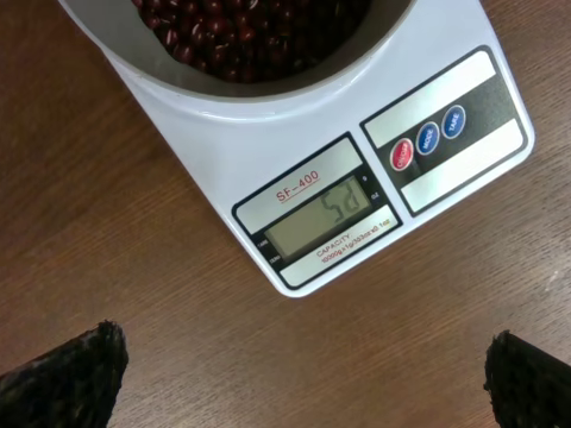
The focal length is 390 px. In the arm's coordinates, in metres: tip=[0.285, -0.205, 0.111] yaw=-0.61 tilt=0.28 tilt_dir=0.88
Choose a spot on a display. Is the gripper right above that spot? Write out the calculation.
Display: pixel (332, 220)
Spot straight below the gripper: (307, 246)
Error right in the picture ≈ 0.012 m
Error up in the picture ≈ 0.013 m
Picture right, in the arm's axes = (cos(yaw), sin(yaw)) = (cos(-0.61), sin(-0.61)) = (0.820, -0.573)
Picture up, in the arm's axes = (-sin(yaw), cos(yaw)) = (0.573, 0.820)
Move = error right × picture right + error up × picture up = 0.012 × (0.820, -0.573) + 0.013 × (0.573, 0.820) = (0.017, 0.004) m
New position = tip + move = (0.285, -0.205) + (0.017, 0.004) = (0.302, -0.201) m
Length of the move = √(0.017² + 0.004²) = 0.017 m
Lined up (within 0.02 m)? 0.017 < 0.02, so yes
